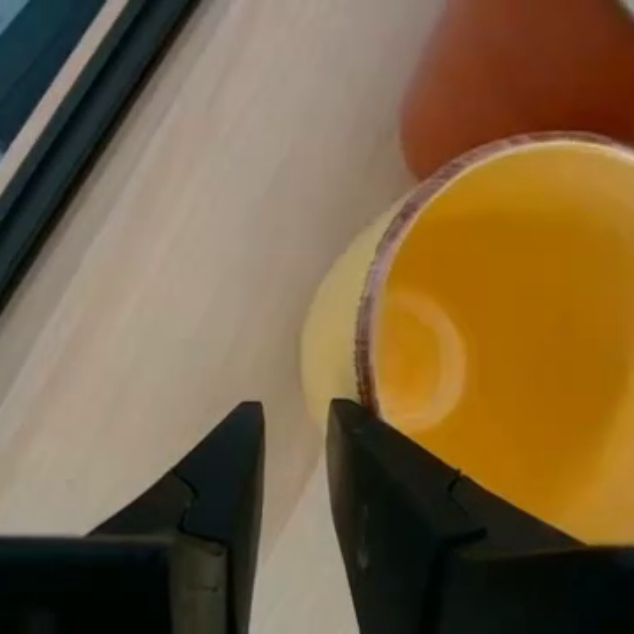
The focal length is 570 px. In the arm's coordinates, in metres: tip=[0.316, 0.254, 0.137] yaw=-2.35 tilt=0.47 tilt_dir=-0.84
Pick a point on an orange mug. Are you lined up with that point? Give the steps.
Orange mug: at (499, 97)
Where the gripper would land: (259, 408)
Error right in the picture ≈ 0.054 m
Error up in the picture ≈ 0.077 m
Picture right, in the arm's axes = (cos(yaw), sin(yaw)) = (cos(-2.35), sin(-2.35)) = (-0.703, -0.711)
Picture up, in the arm's axes = (-sin(yaw), cos(yaw)) = (0.711, -0.703)
Move = error right * picture right + error up * picture up = 0.054 * (-0.703, -0.711) + 0.077 * (0.711, -0.703) = (0.017, -0.093) m
Target = tip + move = (0.316, 0.254) + (0.017, -0.093) = (0.333, 0.161) m
Length of the move = sqrt(0.017^2 + (-0.093)^2) = 0.095 m
Lined up (within 0.02 m)? 0.095 >= 0.02, so no
